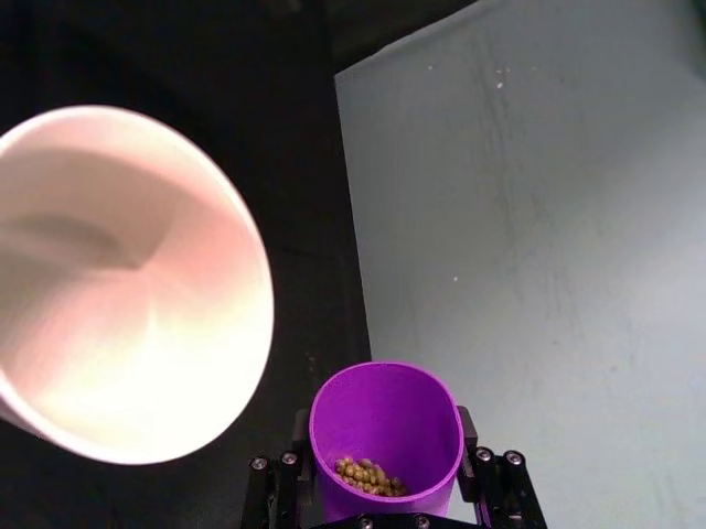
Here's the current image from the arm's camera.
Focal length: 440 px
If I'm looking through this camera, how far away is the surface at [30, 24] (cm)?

Roughly 23.0 centimeters.

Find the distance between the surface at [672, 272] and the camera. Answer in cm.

I'd estimate 62.1 centimeters.

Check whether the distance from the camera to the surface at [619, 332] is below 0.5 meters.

nope

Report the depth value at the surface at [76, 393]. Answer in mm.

About 193 millimeters.

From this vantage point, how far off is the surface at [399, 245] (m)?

Roughly 0.819 meters from the viewpoint.

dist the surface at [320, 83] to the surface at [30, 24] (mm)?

~336 millimeters

